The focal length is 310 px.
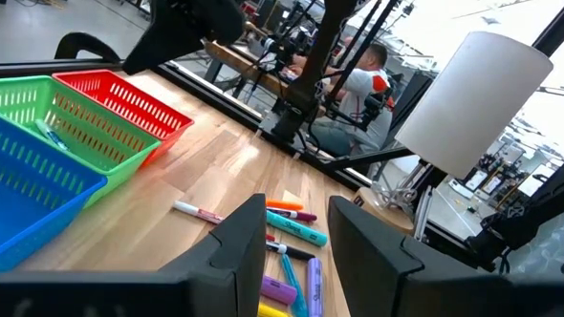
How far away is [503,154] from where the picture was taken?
4.12 meters

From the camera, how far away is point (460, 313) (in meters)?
0.05

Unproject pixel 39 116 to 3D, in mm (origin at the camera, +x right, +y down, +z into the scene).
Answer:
(-281, -49, 348)

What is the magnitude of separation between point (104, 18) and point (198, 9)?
4917 mm

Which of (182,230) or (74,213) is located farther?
(182,230)

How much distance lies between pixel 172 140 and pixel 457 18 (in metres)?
4.56

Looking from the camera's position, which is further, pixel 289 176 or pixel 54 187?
pixel 289 176

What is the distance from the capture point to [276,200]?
1.664ft

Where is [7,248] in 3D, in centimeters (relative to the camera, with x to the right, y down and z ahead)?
(-16.0, 5.3, 17.5)

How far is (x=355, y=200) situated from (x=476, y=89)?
0.32 metres

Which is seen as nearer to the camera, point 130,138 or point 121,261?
point 121,261

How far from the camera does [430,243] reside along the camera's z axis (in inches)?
32.30

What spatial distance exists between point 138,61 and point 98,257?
0.18m

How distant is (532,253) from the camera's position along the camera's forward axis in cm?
220.0

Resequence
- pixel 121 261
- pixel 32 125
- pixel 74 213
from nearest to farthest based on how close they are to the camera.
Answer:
pixel 74 213
pixel 121 261
pixel 32 125

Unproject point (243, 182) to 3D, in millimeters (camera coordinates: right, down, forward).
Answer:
(-64, 40, 512)

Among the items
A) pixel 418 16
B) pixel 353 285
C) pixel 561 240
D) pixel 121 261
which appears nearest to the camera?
pixel 353 285

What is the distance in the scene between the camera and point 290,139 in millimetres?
766

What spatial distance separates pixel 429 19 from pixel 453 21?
11.18 inches

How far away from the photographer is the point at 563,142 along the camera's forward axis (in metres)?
3.90

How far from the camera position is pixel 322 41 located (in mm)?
623

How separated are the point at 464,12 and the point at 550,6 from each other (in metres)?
0.85

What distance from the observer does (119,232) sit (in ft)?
0.97
